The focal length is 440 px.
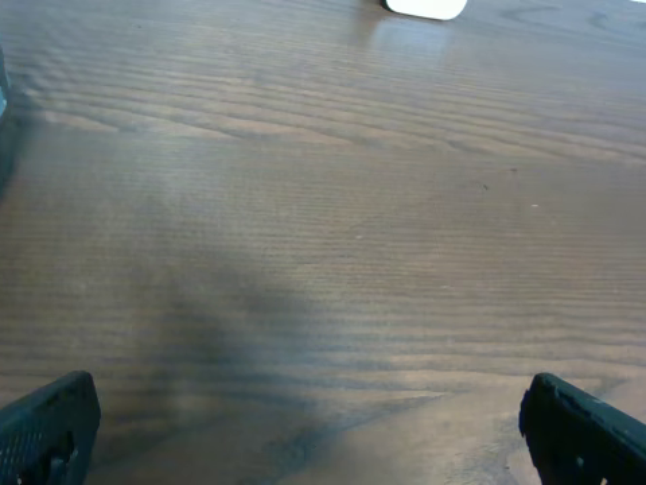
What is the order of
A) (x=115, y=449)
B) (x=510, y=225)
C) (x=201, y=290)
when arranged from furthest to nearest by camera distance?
(x=510, y=225) > (x=201, y=290) > (x=115, y=449)

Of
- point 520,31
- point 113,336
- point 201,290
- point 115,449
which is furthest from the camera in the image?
point 520,31

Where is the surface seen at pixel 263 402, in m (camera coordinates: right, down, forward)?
(-0.028, 0.073, 0.200)

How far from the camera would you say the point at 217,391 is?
7.78 inches

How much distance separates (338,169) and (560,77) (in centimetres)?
30.1

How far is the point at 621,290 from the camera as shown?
0.293m

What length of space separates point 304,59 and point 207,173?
6.20 inches

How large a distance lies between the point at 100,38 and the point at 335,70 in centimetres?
18.7

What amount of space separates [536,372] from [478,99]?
0.251m

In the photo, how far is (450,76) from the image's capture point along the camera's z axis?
0.405 metres

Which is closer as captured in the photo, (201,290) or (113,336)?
(113,336)

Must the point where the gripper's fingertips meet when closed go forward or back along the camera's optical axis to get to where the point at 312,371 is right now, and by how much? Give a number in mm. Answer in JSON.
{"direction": "forward", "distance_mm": 119}

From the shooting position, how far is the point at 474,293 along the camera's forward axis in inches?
10.43

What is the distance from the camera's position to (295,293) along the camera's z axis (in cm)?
23.7

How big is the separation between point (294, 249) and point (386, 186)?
8.8cm

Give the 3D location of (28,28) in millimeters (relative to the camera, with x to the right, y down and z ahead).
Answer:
(-220, -159, 315)

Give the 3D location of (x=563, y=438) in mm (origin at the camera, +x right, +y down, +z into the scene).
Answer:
(43, 35, 78)

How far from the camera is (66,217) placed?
0.230m

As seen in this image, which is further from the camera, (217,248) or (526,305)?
(526,305)

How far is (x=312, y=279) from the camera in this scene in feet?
0.802

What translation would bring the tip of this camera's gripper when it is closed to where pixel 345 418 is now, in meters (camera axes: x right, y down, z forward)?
(0.015, 0.048, 0.109)

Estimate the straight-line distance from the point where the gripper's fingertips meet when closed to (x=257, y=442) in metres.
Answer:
0.111

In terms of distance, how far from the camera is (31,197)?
232 millimetres

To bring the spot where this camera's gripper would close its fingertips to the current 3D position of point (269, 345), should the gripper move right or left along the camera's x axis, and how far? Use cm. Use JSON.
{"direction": "left", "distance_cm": 2.2}

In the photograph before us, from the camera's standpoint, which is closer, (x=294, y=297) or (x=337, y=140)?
(x=294, y=297)

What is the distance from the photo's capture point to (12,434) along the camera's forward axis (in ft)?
0.228

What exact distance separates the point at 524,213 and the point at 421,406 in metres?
0.171
